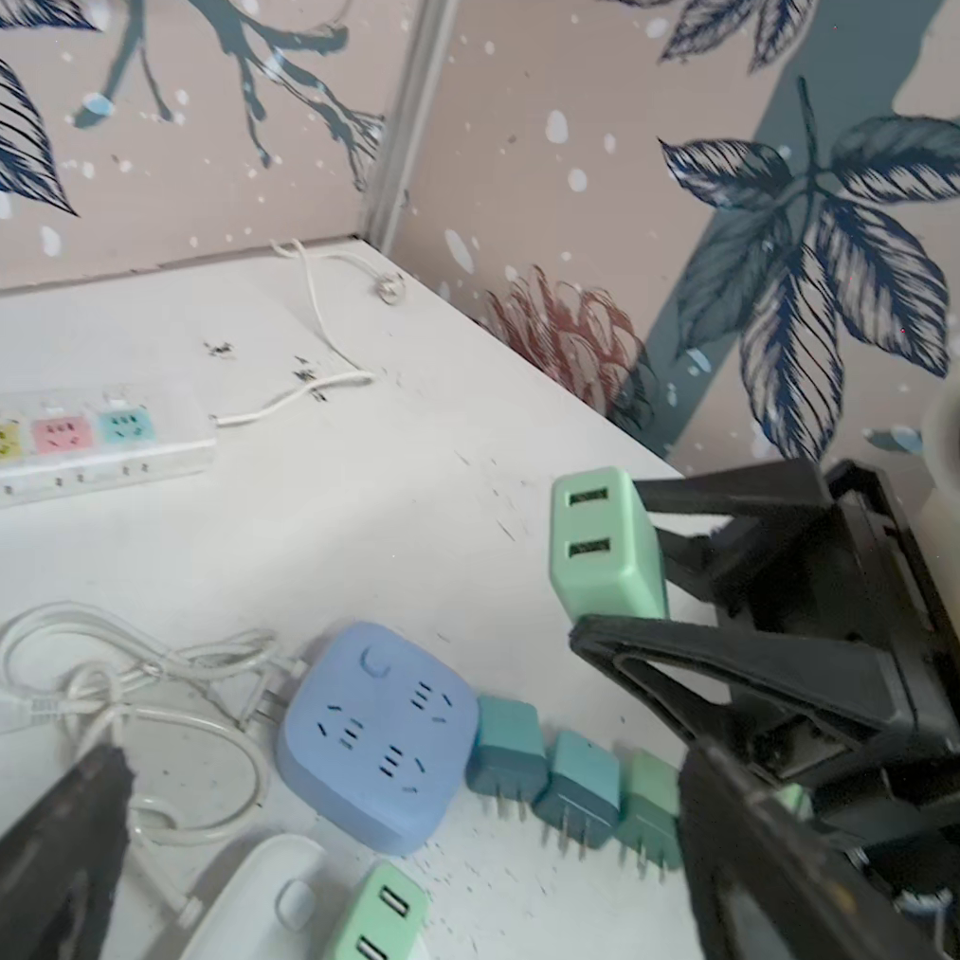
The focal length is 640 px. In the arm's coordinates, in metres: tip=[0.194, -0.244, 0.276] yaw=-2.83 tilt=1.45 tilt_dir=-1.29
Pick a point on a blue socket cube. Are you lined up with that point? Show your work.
Blue socket cube: at (377, 733)
Spot straight below the gripper: below the picture
Error right in the picture: about 0.056 m
Error up in the picture: about 0.147 m
Picture right, in the arm's axes = (cos(yaw), sin(yaw)) = (cos(-2.83), sin(-2.83)) = (-0.952, -0.307)
Picture up, in the arm's axes = (-sin(yaw), cos(yaw)) = (0.307, -0.952)
Move = error right * picture right + error up * picture up = 0.056 * (-0.952, -0.307) + 0.147 * (0.307, -0.952) = (-0.008, -0.157) m
Goal = tip + move = (0.194, -0.244) + (-0.008, -0.157) = (0.186, -0.401) m
Length of the move = sqrt((-0.008)^2 + (-0.157)^2) = 0.157 m
Lined up (within 0.02 m)? 0.157 >= 0.02, so no
